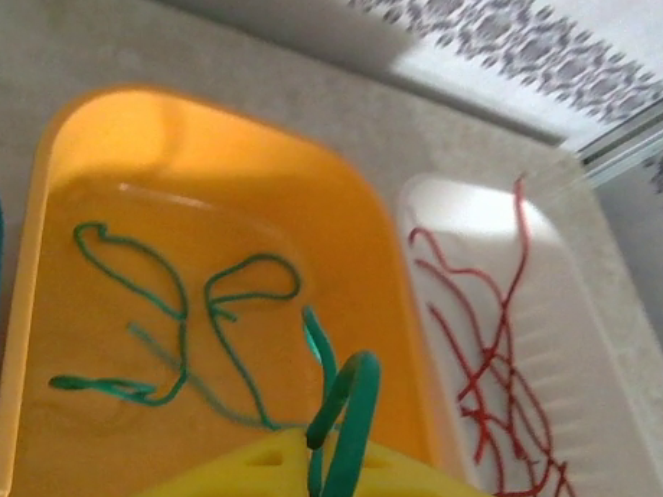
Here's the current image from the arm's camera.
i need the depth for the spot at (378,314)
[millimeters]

269 mm.

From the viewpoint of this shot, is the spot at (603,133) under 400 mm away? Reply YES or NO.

NO

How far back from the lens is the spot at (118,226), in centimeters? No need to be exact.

I'd say 26 cm.

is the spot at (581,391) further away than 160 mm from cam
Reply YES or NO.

YES

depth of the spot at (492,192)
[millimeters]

I'd say 356 mm.

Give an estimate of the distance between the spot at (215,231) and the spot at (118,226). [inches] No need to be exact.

Approximately 2 in.

